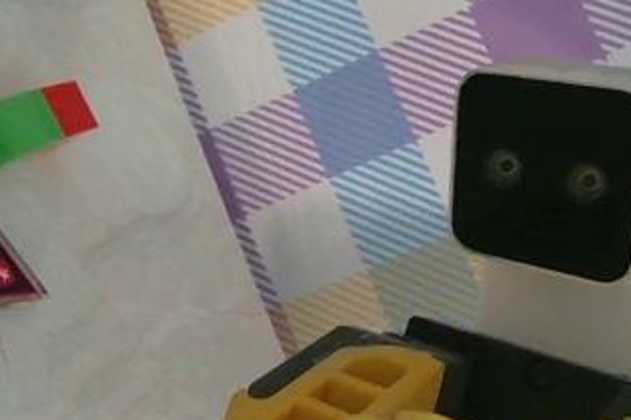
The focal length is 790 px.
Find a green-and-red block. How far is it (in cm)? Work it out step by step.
Position in the image: (25, 123)
Endpoints: (20, 95), (40, 149)
Size in pixels = √((40 - 20)² + (149 - 95)²) = 58 px
Actual size ≈ 3.1 cm
Depth = focal length · actual size / size in pixels = 790 · 3.1 / 58 = 42.2 cm
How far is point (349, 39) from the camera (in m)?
0.715
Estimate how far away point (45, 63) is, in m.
0.514
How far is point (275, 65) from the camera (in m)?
0.731
